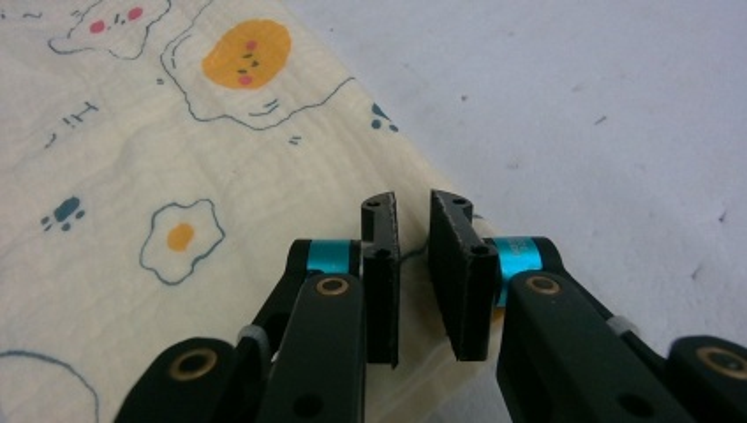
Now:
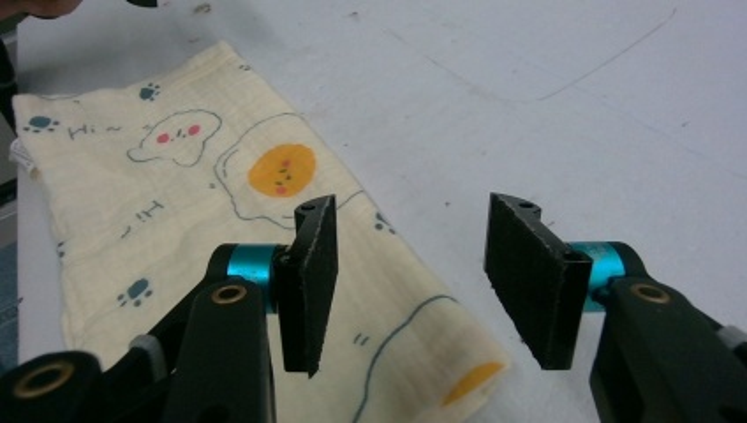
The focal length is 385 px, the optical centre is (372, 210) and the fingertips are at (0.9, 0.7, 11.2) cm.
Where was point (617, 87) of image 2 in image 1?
out of view
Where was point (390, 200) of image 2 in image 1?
[390, 93]
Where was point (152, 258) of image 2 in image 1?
[84, 171]
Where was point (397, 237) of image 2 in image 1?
[400, 136]
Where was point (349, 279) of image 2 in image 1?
[340, 193]
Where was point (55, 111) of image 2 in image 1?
out of view
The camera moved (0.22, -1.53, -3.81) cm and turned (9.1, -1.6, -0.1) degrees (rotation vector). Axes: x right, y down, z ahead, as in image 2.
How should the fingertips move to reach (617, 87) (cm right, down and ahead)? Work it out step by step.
Same point in image 1: out of view, so can't triangulate
Depth by eye ≈ 20.0 cm
Right of the camera ≈ 12.9 cm
Down from the camera ≈ -6.5 cm
From the fingertips = (right, down, depth) - fingertips = (12.9, -6.5, 20.0) - (0.9, 0.7, 11.2) = (12.0, -7.2, 8.8) cm
Would closing now pinch that exact spot? no
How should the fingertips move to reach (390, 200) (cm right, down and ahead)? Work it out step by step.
Same point in image 1: (390, 93)
Lens distortion: small
Without the rotation = (390, 93) rotated by (-9.1, 1.6, 0.1) degrees = (400, 157)
Shift in y = 157 - 200 = -43 px
Pixels from centre = 157 - 210 = -53 px
Depth = (focal length * move down - pixels from centre * move ahead) / shift = (385 * (-1.53) - (-53) * (-3.81)) / (-43) = (-589.05 - 201.93) / (-43) = -790.98 / (-43) = 18.4 cm
Right of the camera = (x - centre x) * depth / focal length = (390 - 372) * 18.4 / 385 = 0.9 cm
Down from the camera = (y - centre y) * depth / focal length = (200 - 210) * 18.4 / 385 = -0.5 cm
From the fingertips = (right, down, depth) - fingertips = (0.9, -0.5, 18.4) - (0.9, 0.7, 11.2) = (0.0, -1.2, 7.2) cm
Would closing now pinch that exact spot? no
